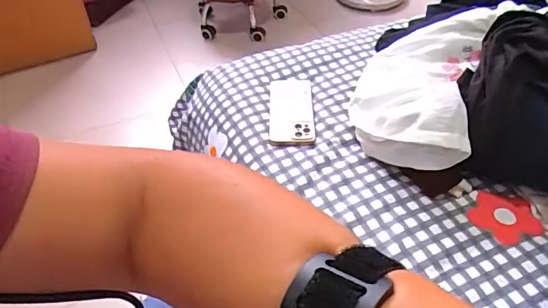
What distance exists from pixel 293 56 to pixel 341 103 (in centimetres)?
16.0

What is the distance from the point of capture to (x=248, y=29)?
5.714 feet

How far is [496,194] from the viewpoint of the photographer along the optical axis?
64.2 cm

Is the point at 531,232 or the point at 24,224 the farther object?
the point at 531,232

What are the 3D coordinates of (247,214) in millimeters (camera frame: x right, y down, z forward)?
(-12, 28, 215)

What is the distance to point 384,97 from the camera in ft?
2.308

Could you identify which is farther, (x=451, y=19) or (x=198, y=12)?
(x=198, y=12)

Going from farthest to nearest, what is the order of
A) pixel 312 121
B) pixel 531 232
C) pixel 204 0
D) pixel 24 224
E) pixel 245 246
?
1. pixel 204 0
2. pixel 312 121
3. pixel 531 232
4. pixel 24 224
5. pixel 245 246

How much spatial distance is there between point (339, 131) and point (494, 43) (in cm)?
25.6

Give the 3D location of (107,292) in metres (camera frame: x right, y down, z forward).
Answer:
(-0.094, 0.078, 0.262)

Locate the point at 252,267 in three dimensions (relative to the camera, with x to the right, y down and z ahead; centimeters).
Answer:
(-0.9, 4.8, 19.8)

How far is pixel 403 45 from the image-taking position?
0.785m

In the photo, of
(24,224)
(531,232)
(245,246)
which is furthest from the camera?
(531,232)

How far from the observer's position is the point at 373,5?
1.924 m

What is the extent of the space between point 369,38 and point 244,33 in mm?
938

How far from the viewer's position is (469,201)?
63.6 centimetres

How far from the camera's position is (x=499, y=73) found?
59.6 centimetres

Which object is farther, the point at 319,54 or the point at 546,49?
the point at 319,54

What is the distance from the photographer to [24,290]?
23.6 centimetres

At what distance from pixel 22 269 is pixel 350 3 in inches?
73.95

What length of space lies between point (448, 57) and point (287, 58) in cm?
29.4

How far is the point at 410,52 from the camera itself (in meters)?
0.762

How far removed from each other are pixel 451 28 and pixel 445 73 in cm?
11.1
